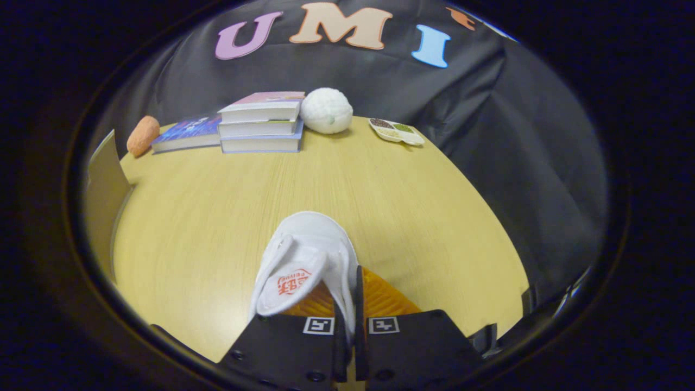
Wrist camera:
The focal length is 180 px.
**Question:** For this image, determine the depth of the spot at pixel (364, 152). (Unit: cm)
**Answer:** 39 centimeters

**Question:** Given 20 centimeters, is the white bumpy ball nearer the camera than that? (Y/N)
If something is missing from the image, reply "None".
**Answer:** N

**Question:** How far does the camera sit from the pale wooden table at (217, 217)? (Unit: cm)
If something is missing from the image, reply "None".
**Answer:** 19 centimeters

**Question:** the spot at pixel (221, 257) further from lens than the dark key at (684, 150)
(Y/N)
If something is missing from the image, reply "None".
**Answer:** None

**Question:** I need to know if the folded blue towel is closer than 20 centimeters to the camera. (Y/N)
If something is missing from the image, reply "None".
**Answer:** None

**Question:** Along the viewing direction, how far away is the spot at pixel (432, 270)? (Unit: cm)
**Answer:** 19 centimeters

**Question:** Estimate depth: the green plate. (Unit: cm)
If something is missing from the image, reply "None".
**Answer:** None

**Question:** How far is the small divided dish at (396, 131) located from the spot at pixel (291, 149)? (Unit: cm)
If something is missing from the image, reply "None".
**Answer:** 32 centimeters

